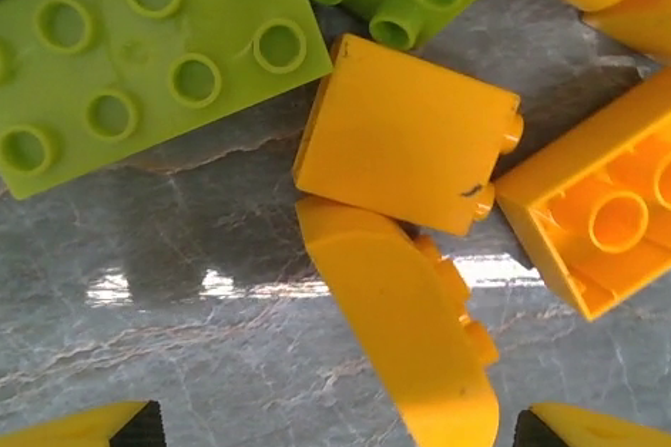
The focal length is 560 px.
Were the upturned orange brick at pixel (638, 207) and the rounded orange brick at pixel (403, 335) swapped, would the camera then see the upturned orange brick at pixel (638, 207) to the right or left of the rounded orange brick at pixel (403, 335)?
Left
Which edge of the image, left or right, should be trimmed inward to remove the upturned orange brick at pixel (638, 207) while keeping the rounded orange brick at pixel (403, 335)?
Right
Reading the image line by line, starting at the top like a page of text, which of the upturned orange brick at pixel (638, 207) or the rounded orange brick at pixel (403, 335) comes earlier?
The upturned orange brick
